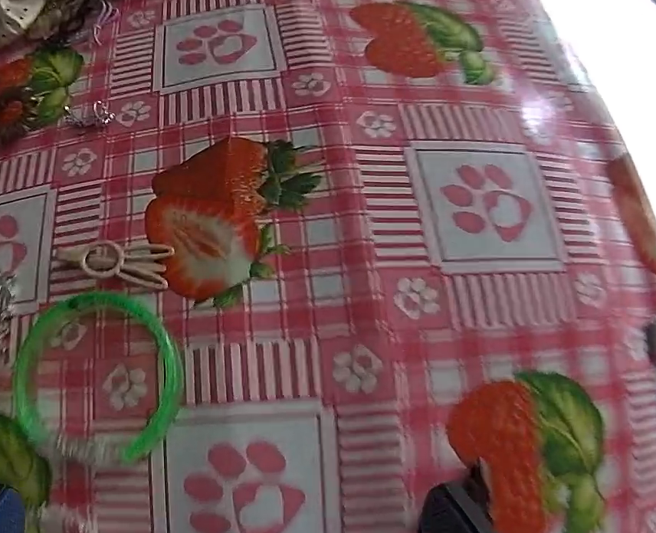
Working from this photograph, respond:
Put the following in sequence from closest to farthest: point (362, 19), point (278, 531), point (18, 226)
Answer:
1. point (278, 531)
2. point (18, 226)
3. point (362, 19)

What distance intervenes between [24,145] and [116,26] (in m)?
0.108

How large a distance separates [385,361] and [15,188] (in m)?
0.210

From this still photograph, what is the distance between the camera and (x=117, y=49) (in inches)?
10.20

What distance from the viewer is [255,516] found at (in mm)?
164

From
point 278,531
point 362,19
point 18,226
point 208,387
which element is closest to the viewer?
point 278,531

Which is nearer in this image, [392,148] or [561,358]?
[561,358]

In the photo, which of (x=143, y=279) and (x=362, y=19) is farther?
(x=362, y=19)

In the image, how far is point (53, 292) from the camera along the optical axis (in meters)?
0.194

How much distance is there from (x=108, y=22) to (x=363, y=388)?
28.4 centimetres

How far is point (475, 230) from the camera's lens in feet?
0.719

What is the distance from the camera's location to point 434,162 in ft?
0.762

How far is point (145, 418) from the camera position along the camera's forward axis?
176 mm

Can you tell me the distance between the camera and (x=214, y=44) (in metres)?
0.259

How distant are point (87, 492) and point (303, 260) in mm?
137

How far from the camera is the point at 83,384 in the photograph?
0.179 metres

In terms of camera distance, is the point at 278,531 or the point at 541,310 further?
the point at 541,310

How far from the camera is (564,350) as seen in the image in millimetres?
201

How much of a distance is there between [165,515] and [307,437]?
6.6 centimetres

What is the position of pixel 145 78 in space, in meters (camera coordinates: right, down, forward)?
(-0.100, -0.115, 0.248)

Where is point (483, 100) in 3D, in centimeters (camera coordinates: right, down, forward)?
(9.3, -9.8, 25.4)

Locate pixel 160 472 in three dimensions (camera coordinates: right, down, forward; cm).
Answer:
(-6.6, 8.2, 16.7)

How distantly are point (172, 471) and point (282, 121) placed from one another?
17.6 centimetres
